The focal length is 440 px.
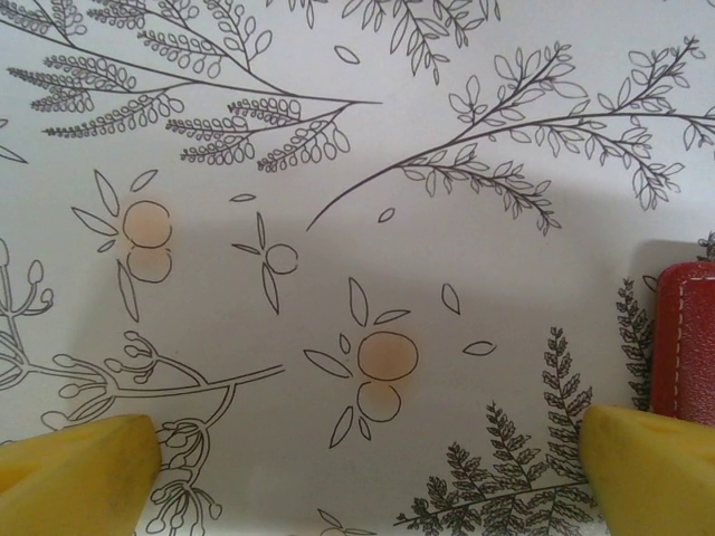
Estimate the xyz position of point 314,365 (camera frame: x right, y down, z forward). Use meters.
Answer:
(-0.010, 0.021, 0.093)

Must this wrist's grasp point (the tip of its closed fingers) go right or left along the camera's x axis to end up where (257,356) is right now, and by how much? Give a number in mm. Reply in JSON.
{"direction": "left", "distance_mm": 24}

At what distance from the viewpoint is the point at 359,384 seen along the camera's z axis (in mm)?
93

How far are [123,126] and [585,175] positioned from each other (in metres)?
0.097

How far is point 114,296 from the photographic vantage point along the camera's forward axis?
0.093m

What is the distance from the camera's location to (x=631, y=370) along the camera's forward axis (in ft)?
0.304

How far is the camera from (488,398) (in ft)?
0.306

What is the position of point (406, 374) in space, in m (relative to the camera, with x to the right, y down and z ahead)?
(0.010, 0.023, 0.093)

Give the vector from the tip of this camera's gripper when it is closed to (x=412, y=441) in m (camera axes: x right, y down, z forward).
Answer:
(0.009, 0.003, 0.000)

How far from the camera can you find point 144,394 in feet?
0.308

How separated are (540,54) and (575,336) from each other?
5.9cm

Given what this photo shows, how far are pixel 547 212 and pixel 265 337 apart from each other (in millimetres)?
65

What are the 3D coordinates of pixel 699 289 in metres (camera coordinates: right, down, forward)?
(0.066, 0.004, 0.084)

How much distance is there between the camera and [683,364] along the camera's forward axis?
86 mm

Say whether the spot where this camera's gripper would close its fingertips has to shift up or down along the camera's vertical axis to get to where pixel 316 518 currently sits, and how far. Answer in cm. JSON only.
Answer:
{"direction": "down", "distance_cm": 2.1}

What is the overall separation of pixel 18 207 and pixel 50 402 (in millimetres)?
43

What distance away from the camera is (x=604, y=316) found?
9.2 centimetres

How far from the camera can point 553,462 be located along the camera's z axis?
94 mm

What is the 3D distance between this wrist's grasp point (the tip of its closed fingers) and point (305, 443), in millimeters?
14

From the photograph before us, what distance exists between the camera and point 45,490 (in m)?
0.063

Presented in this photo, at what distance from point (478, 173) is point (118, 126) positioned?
0.076 metres

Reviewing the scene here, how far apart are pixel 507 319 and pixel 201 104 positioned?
0.079 meters
